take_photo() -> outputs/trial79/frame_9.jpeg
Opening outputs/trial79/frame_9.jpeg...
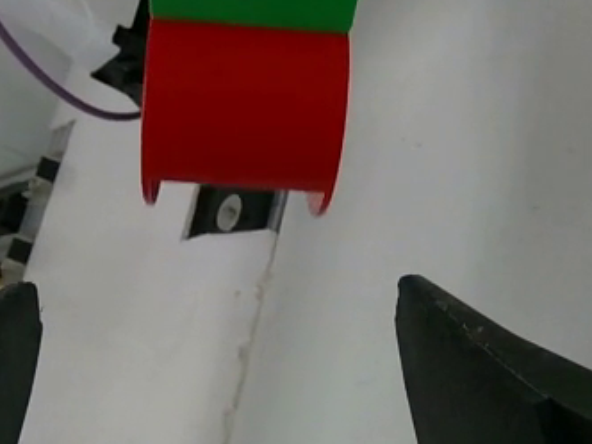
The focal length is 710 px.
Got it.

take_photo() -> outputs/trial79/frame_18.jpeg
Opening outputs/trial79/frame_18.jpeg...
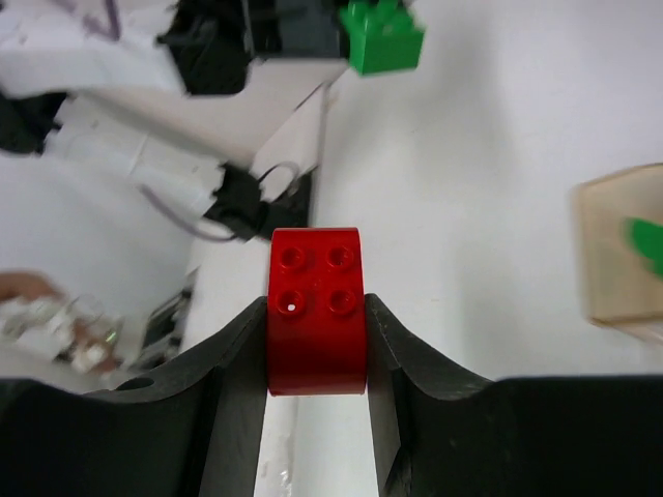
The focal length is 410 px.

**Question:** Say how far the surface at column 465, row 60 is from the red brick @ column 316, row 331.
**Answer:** Roughly 427 mm

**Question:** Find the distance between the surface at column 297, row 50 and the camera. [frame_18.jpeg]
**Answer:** Roughly 230 mm

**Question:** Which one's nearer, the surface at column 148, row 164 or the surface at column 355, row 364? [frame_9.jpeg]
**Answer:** The surface at column 148, row 164

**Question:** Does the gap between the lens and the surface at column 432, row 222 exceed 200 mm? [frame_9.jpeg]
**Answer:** Yes

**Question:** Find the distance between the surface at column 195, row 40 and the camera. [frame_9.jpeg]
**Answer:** Roughly 110 mm

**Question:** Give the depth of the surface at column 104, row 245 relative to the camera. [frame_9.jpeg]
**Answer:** Roughly 724 mm

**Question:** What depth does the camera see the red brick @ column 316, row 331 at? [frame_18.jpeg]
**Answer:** Roughly 129 mm

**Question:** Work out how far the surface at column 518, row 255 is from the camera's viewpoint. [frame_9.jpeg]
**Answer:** Roughly 347 mm

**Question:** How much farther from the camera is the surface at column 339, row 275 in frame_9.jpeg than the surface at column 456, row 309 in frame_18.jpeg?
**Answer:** 89 mm

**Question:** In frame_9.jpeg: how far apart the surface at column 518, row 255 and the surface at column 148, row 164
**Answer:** Roughly 268 mm

